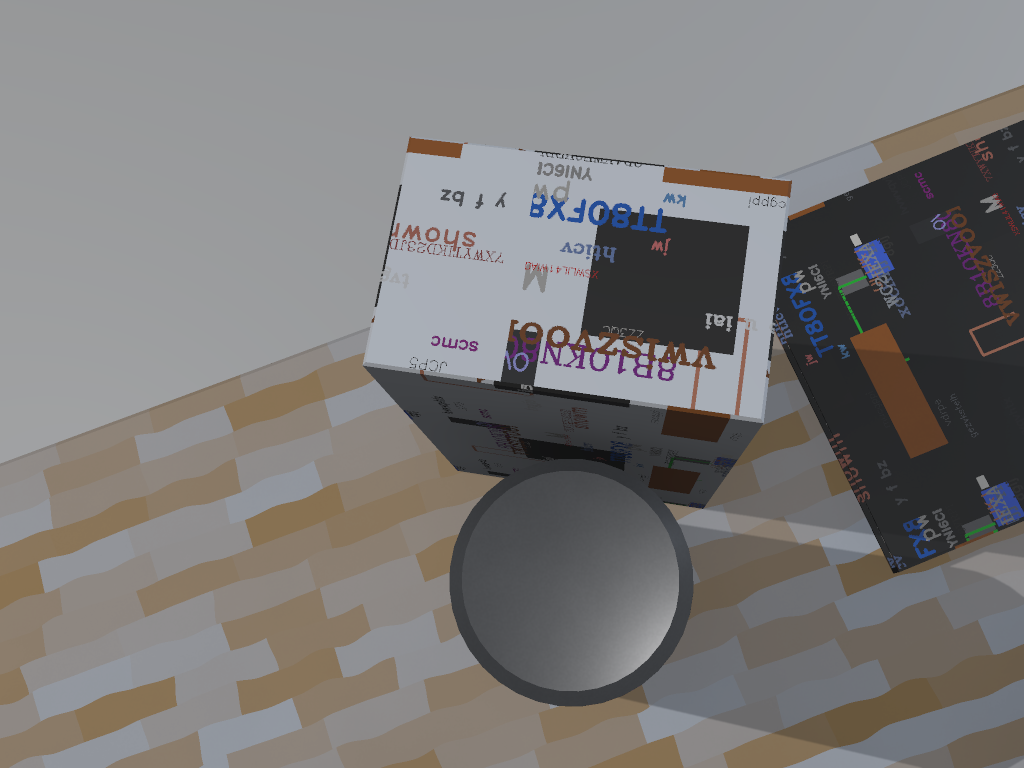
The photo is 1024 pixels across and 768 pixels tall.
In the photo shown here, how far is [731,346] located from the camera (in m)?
0.247

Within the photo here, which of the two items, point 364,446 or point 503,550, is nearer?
point 503,550

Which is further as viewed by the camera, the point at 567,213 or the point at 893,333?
the point at 893,333

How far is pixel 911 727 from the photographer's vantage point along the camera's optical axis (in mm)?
377

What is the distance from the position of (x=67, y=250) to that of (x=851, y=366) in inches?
38.66

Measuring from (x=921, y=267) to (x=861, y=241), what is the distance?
0.081 ft

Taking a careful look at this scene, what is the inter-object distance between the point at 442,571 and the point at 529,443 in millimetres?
103

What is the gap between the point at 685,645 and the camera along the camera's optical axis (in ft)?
1.282

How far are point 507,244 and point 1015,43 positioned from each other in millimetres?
1054

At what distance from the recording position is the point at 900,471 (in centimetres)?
38.9

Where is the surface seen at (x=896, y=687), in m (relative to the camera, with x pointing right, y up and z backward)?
(0.139, -0.110, -0.381)

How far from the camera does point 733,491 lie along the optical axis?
403mm

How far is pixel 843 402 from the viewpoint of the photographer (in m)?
0.397

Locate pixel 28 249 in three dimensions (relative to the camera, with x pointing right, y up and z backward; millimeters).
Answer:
(-532, 148, -1157)

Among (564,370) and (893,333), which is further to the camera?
(893,333)

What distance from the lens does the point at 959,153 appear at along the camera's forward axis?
41.6 cm

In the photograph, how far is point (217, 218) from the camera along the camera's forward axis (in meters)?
1.145
